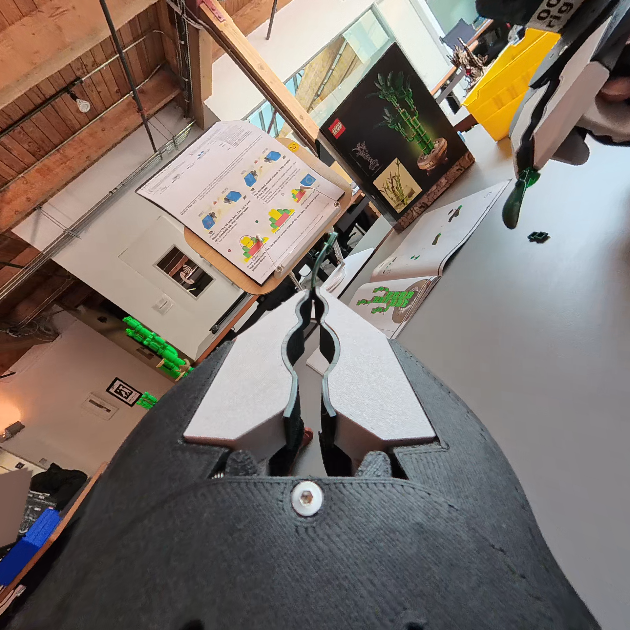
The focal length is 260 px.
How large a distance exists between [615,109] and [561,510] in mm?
260

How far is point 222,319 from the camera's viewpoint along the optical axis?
7.294 feet

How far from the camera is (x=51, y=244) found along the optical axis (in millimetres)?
3439

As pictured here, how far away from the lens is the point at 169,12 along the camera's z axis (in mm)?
2850

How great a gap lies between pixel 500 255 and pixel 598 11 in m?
0.182

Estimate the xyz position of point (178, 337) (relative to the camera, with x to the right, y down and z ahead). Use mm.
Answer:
(-2237, 364, 4347)

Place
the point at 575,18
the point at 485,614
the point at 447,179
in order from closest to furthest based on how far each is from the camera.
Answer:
1. the point at 485,614
2. the point at 575,18
3. the point at 447,179

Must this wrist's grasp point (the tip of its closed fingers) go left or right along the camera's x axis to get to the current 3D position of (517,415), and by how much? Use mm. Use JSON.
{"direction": "right", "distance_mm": 133}

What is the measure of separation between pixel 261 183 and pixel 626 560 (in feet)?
2.163

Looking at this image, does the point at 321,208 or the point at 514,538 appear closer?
the point at 514,538

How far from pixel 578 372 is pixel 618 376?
17 millimetres

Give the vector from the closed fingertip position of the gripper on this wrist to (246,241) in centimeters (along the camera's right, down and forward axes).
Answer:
(-14.4, -14.0, 40.3)

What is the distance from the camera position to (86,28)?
7.486 feet

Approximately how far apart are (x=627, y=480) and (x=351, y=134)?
58.0 cm

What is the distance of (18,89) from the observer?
2.176 metres

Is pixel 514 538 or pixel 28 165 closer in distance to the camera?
pixel 514 538

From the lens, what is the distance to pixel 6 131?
2.597 m

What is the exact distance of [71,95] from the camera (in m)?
2.774

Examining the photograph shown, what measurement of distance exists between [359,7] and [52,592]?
7.222 metres

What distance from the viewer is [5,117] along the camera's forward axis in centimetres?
253.8

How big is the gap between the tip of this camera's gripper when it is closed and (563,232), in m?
0.259

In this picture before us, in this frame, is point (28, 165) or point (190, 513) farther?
point (28, 165)

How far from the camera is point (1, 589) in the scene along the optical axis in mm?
1328

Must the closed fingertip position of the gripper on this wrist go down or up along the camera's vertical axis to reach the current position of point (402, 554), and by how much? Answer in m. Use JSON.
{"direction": "down", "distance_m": 0.054}

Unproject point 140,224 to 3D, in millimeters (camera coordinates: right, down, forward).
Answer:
(-2690, -1392, 4070)

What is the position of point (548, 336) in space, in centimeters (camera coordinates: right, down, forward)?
(17.1, 1.5, 19.3)

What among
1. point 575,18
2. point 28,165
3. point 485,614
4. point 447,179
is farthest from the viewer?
point 28,165
